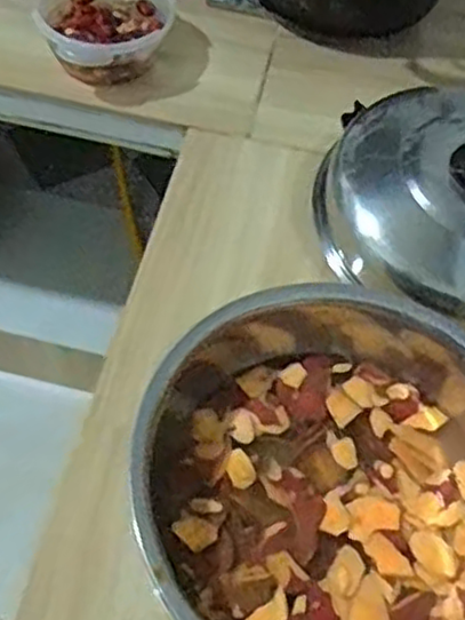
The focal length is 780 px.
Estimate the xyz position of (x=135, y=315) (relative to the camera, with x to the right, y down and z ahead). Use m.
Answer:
(-0.083, 0.003, 0.674)

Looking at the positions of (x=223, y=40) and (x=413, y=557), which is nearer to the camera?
(x=413, y=557)

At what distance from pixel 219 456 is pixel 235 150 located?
1.099 ft

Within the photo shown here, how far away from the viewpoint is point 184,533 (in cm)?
55.8

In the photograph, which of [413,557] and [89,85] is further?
[89,85]

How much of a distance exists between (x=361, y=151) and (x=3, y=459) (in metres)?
0.929

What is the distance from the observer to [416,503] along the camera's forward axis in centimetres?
58.4

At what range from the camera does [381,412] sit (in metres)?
0.619

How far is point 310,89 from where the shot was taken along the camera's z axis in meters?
0.839

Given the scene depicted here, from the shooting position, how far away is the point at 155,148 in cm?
84.0

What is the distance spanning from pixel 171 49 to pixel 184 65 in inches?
1.07

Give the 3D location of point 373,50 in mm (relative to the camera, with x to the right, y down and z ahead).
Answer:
(167, -306, 894)

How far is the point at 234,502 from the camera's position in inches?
22.64

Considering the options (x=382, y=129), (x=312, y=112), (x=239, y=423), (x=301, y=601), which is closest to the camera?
(x=301, y=601)

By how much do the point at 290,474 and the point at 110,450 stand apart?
13.7 centimetres

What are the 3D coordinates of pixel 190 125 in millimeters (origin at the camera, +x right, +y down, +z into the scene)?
(-45, -195, 808)

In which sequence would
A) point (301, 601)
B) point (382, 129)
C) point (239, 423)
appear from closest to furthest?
point (301, 601) < point (239, 423) < point (382, 129)

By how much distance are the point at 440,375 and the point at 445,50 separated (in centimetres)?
49.8

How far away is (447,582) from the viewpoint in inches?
21.95

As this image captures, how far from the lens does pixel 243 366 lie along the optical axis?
0.628 metres

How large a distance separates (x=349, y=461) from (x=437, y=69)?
0.524 meters

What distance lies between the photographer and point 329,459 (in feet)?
1.948
